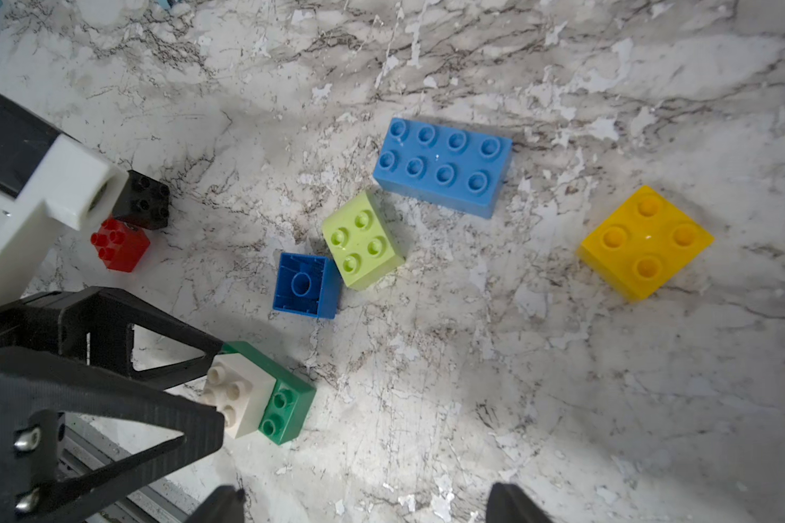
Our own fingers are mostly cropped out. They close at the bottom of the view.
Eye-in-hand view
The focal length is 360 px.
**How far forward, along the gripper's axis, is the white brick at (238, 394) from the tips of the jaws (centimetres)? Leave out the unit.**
9.1

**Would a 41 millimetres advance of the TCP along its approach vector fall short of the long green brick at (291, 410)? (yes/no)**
yes

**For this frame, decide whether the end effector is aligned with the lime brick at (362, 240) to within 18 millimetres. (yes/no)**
no

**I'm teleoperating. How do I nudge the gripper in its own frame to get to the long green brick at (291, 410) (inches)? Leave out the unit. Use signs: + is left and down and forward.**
[1.5, 2.0, 3.7]

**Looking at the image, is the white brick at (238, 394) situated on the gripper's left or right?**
left

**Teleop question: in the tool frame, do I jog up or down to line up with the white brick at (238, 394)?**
down

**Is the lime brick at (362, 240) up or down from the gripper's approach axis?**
up

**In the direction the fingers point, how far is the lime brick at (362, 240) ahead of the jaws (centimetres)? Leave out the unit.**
12.5

